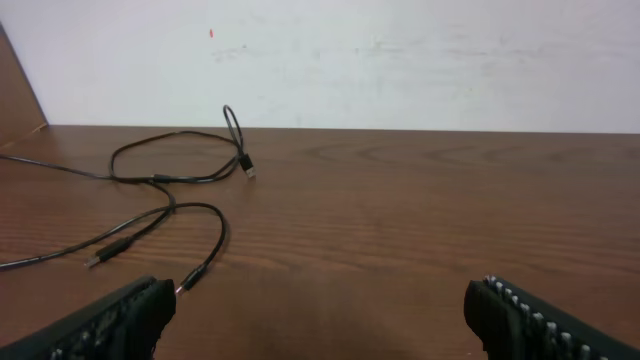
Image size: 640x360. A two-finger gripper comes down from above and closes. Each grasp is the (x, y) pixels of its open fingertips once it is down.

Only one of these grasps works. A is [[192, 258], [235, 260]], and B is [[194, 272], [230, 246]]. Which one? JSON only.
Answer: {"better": "A", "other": "slips"}

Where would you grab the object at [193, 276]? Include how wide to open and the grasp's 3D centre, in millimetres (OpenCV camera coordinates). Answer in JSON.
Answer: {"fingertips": [[209, 246], [233, 247]], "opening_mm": 26, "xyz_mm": [-107, 70, 341]}

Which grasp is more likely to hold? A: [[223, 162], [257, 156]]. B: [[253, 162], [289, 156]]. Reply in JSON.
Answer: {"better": "A", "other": "misses"}

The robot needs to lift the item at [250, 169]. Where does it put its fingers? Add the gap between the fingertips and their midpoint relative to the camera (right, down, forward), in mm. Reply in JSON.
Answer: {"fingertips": [[224, 163], [262, 158]], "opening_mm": 57, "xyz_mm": [-121, -29, 497]}

